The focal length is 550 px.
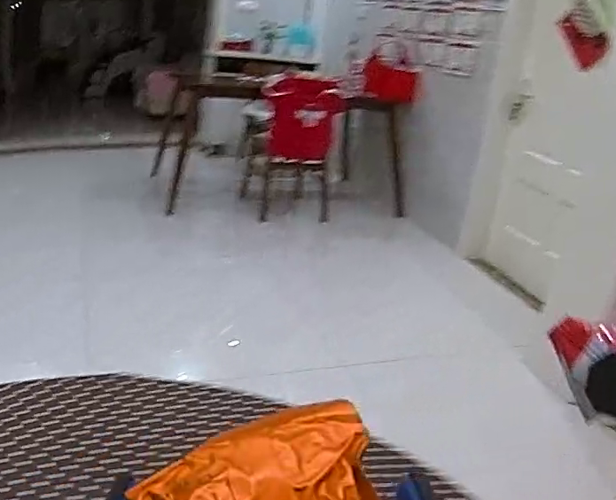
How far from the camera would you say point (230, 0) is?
4.329m

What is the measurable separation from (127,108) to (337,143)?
2.387m

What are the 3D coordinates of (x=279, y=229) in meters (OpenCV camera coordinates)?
(-0.151, -0.113, 2.962)

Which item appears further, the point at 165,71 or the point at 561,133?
the point at 165,71

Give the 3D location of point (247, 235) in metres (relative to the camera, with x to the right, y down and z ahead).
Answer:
(-0.306, -0.077, 2.805)

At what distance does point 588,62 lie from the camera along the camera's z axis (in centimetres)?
221.9

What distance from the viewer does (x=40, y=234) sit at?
2.526 meters

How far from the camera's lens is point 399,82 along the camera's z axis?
10.761 feet

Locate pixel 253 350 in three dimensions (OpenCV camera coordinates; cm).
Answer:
(-18.1, 33.5, 180.7)

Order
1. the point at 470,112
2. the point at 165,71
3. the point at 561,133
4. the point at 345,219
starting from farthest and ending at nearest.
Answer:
the point at 165,71 > the point at 345,219 > the point at 470,112 > the point at 561,133

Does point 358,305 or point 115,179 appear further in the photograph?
point 115,179

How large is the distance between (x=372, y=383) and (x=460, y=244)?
1.494 meters

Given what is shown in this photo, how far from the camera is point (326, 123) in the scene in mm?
2903

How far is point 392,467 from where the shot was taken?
0.351 m

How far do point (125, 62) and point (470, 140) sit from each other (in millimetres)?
3669

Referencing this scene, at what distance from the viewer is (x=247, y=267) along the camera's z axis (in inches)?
95.90

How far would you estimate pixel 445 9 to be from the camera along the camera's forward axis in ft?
9.805

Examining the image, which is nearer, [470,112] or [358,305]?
[358,305]

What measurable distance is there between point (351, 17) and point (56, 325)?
326.2 cm

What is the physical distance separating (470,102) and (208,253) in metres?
1.633

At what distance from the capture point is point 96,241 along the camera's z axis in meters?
2.507

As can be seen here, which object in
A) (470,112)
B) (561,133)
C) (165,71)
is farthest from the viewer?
(165,71)

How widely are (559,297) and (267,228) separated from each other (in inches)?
63.05
